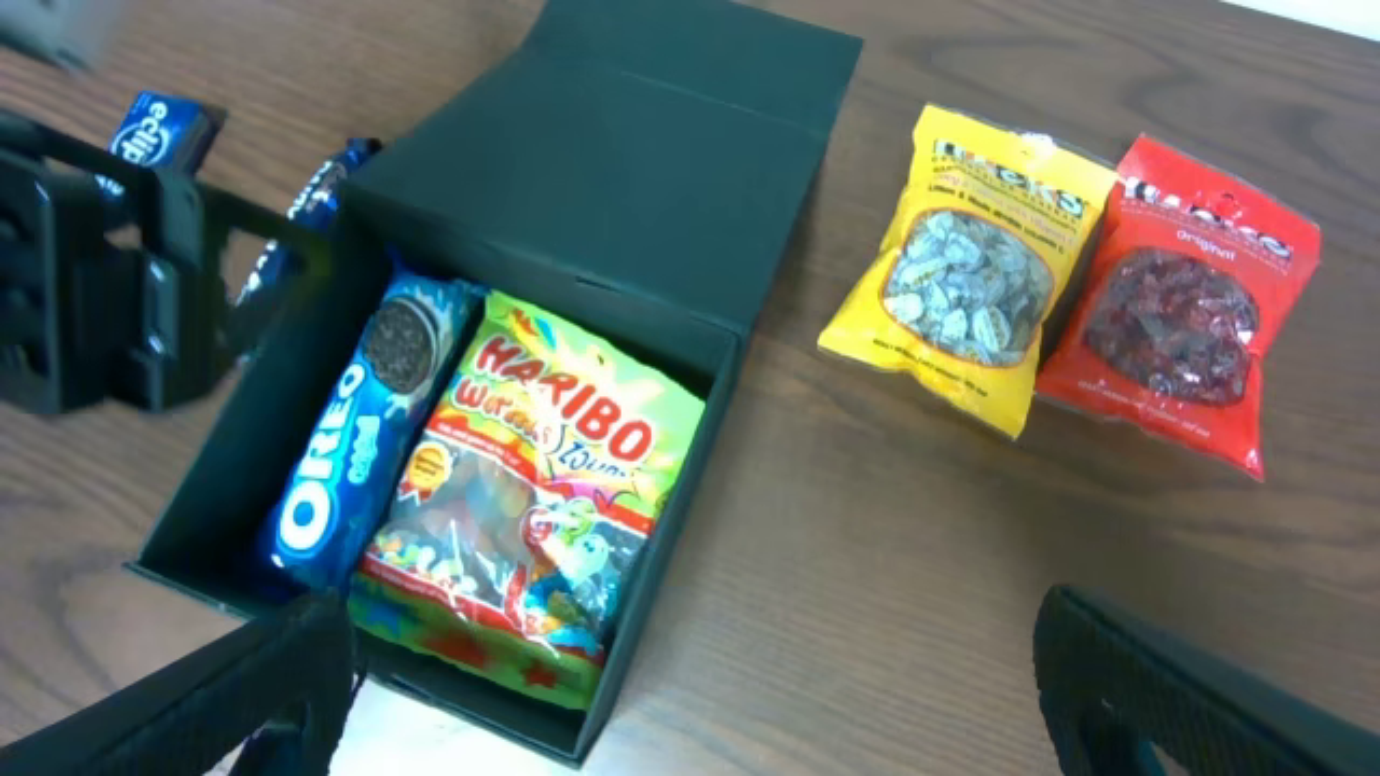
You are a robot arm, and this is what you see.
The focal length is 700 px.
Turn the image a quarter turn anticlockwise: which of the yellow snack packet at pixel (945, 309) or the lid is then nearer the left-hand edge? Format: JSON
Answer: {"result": "the lid"}
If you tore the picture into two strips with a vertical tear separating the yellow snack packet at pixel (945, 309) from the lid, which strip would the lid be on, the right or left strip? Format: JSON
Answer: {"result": "left"}
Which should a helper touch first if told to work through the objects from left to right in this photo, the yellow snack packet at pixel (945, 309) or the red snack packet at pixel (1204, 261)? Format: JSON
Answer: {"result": "the yellow snack packet"}
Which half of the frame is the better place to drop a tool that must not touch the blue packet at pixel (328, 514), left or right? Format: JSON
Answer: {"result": "right"}
